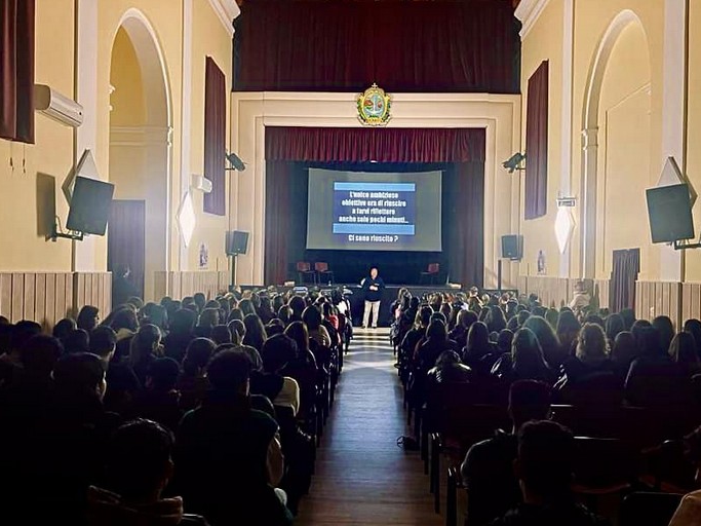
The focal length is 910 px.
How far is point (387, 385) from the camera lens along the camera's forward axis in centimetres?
1135

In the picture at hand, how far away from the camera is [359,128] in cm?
2044

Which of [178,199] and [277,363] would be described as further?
[178,199]

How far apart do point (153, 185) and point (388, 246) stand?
8429 millimetres

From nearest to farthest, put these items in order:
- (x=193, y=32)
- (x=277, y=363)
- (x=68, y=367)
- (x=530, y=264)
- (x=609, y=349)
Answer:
(x=68, y=367)
(x=277, y=363)
(x=609, y=349)
(x=193, y=32)
(x=530, y=264)

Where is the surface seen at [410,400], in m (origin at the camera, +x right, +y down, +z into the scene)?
(0.57, 1.32, 8.79)

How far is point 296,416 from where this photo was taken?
532cm

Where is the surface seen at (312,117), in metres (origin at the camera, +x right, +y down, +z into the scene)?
(-0.84, -3.22, 20.19)

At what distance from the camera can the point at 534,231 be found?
18.6 m

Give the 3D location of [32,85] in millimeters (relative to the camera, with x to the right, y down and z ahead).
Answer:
(-2951, -1642, 8475)

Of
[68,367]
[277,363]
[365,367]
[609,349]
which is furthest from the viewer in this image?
[365,367]

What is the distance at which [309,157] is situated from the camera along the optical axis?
20.5 meters

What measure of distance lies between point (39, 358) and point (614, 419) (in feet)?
9.31

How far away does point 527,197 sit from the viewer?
19.0 metres

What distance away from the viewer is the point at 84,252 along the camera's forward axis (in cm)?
1067

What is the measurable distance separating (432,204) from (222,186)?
5808mm

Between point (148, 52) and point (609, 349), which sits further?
point (148, 52)

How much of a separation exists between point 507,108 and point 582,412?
1605 cm

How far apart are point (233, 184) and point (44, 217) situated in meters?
10.9

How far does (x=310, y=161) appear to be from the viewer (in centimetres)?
2301

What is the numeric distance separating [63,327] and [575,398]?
12.3 ft

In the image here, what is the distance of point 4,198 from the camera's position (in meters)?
8.45

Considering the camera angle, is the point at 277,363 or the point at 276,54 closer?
the point at 277,363
